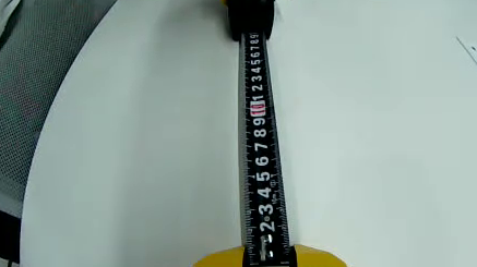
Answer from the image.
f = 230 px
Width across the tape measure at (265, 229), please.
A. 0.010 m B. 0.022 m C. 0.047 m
B

